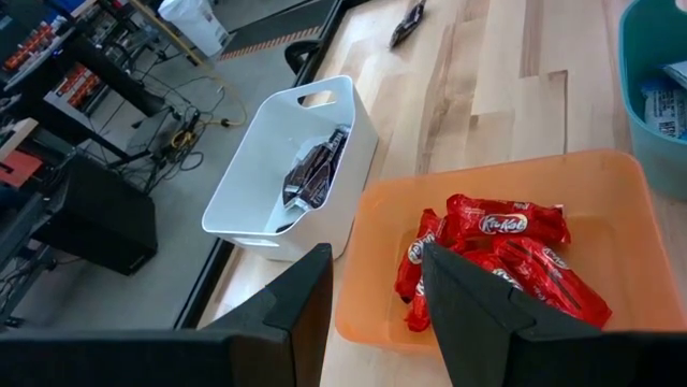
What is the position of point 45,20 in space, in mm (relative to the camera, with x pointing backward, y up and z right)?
(-2968, 1511, -2592)

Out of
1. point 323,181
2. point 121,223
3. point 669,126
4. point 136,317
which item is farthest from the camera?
point 121,223

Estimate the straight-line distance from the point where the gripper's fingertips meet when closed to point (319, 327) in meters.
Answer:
0.03

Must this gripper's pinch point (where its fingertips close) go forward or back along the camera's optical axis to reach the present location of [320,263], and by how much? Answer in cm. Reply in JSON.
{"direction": "back", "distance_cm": 2.1}

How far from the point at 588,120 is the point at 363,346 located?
0.888ft

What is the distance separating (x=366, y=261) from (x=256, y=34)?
12.358 ft

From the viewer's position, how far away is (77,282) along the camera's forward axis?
249.2cm

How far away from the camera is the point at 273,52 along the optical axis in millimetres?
3040

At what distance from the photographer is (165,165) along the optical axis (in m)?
2.87

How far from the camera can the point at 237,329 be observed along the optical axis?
58mm

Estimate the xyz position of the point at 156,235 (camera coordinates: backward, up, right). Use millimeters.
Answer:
(-2292, -260, -1263)

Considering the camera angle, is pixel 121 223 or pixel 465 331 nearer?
pixel 465 331

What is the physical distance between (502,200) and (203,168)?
2531mm

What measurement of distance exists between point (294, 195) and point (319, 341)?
0.33m

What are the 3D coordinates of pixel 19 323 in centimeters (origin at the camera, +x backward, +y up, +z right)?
(-260.4, -95.2, -246.7)

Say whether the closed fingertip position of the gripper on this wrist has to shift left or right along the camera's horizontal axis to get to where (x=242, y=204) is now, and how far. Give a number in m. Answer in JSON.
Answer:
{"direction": "left", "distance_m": 0.131}

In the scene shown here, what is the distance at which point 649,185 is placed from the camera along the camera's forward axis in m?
0.24

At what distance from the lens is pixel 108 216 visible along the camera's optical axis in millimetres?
2034

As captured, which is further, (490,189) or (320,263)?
(490,189)

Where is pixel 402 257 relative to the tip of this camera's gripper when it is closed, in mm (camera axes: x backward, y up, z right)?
(-204, -35, 40)

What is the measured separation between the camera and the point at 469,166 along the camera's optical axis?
0.33 meters

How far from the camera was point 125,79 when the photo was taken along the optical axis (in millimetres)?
3152

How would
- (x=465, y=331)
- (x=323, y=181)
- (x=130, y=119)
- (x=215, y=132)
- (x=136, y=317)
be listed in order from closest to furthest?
(x=465, y=331) < (x=323, y=181) < (x=136, y=317) < (x=215, y=132) < (x=130, y=119)

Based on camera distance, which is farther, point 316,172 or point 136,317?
point 136,317

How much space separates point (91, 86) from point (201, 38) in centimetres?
139.8

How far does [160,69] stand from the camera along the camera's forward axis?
436.2cm

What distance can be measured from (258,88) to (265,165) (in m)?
2.56
